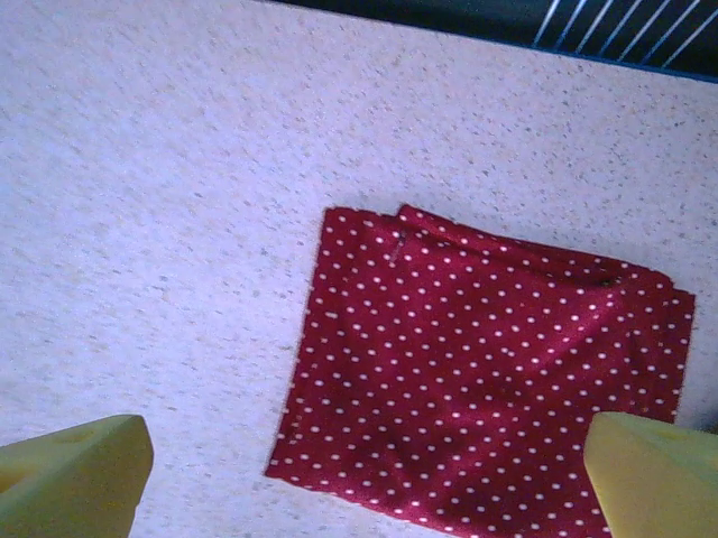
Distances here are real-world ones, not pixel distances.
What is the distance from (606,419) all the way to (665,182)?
0.333 m

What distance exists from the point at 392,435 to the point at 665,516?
0.228 m

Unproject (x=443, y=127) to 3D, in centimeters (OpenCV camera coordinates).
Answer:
(6.7, -11.8, 35.2)

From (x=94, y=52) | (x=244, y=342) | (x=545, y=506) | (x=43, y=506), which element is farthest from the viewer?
(x=94, y=52)

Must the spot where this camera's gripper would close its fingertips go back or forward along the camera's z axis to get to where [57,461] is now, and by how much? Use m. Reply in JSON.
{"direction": "back", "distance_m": 0.023}

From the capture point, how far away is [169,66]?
0.366 m

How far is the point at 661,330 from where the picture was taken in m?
0.295

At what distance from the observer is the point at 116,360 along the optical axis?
1.047 ft

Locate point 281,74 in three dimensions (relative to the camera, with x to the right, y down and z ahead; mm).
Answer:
(-66, -166, 363)

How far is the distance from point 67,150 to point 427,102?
295 millimetres

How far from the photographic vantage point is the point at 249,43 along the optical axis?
0.370m

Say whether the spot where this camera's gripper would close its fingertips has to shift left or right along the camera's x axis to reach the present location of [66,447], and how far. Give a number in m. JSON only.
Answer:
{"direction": "left", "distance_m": 0.052}

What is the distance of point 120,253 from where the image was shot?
33.5 centimetres

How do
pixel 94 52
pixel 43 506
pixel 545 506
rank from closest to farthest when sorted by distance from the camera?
pixel 43 506 < pixel 545 506 < pixel 94 52

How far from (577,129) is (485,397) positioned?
0.227 meters

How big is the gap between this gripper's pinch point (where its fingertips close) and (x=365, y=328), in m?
0.201

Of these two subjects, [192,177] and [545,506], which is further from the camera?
[192,177]

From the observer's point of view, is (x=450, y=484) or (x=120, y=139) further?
(x=120, y=139)

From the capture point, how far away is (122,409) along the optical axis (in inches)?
12.30

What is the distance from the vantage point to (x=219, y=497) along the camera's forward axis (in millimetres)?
300

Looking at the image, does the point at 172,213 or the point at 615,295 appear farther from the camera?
the point at 172,213

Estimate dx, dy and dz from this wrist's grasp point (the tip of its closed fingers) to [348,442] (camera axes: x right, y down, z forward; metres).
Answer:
(-0.009, 0.072, 0.184)

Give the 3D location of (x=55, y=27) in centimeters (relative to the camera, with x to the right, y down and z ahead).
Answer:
(-26.3, -21.3, 37.5)

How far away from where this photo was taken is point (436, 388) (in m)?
0.289

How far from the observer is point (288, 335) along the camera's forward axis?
0.321m

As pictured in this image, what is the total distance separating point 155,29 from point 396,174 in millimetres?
245

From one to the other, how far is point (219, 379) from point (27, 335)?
0.491ft
